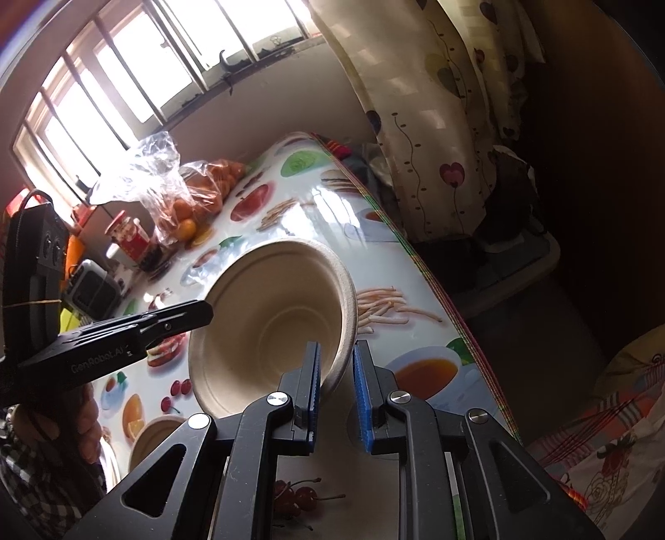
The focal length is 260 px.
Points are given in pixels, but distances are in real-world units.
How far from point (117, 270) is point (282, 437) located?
850 millimetres

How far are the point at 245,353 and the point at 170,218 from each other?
35.8 centimetres

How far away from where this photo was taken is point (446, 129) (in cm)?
29.8

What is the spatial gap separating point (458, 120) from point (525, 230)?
39.9cm

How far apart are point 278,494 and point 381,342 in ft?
0.444

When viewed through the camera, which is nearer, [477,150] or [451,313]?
[451,313]

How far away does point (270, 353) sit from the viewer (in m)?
0.191

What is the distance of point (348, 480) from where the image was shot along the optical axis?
0.404ft

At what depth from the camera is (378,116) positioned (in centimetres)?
33.7

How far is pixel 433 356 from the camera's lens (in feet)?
0.490

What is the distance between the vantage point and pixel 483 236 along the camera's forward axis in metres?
0.505

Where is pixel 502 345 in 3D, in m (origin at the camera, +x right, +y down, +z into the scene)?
(0.380, 0.140, 0.468)

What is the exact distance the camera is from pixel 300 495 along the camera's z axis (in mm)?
127

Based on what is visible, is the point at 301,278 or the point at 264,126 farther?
the point at 264,126

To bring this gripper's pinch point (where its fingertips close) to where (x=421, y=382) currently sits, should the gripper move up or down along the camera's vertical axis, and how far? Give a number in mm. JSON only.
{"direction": "down", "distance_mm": 25}

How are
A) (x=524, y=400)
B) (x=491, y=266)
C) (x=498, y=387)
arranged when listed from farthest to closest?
(x=491, y=266) > (x=524, y=400) > (x=498, y=387)

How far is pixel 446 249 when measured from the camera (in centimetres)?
52.4

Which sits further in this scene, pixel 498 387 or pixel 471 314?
pixel 471 314

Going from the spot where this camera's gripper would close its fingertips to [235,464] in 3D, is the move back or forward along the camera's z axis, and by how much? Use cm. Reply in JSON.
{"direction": "back", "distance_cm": 8.0}

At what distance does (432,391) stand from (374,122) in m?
0.383

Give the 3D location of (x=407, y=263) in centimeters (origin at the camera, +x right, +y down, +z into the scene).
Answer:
(6.2, -1.6, 20.4)

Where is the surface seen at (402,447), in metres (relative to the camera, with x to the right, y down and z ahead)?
(0.022, 0.051, 0.066)

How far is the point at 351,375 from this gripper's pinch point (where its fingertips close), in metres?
0.046

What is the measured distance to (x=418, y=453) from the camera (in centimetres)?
5.3

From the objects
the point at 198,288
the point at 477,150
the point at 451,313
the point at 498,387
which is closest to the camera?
the point at 498,387

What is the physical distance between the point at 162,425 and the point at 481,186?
506 mm

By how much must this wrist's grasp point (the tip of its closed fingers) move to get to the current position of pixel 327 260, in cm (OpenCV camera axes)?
(-0.4, -5.0, 2.8)
